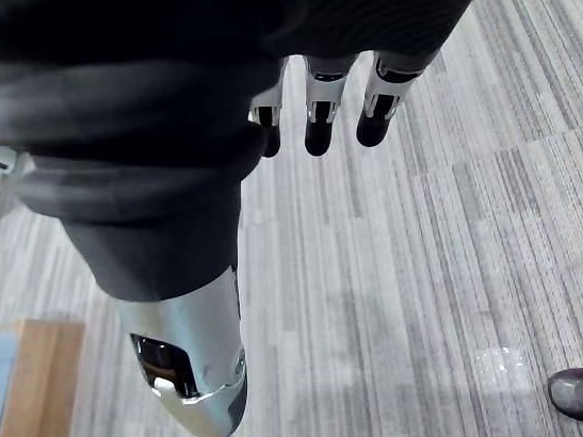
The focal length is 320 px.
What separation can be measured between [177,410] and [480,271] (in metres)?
0.604

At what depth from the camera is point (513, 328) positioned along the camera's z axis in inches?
20.65

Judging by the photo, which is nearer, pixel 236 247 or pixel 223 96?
pixel 223 96

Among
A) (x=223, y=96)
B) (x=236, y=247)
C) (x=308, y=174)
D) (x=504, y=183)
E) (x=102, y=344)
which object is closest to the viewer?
(x=223, y=96)

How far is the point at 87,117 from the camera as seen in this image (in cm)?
4.5

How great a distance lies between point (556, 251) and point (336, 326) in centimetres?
39.0

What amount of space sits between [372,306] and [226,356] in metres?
0.605

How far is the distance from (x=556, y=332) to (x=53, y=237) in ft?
6.467

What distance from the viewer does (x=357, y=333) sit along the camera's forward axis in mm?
639

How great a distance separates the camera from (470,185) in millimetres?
619

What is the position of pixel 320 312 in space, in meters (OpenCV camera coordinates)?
(0.061, 0.201, 0.692)

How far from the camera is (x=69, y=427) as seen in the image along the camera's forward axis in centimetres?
99.9

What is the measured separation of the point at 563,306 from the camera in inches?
20.08

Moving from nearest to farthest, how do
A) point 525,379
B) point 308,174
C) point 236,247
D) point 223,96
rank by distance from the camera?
point 223,96
point 236,247
point 525,379
point 308,174

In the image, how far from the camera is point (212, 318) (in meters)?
0.068

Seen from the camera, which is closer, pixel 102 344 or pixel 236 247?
pixel 236 247

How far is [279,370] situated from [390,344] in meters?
0.253

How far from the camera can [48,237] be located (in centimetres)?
164.2

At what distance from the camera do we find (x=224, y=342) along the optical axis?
2.90 inches

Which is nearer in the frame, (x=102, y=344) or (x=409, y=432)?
(x=409, y=432)

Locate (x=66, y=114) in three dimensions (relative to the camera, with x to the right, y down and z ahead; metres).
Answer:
(-0.033, -0.015, 0.045)

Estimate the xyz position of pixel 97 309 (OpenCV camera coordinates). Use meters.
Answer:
(-0.748, 0.352, 1.195)

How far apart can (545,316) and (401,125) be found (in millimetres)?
435
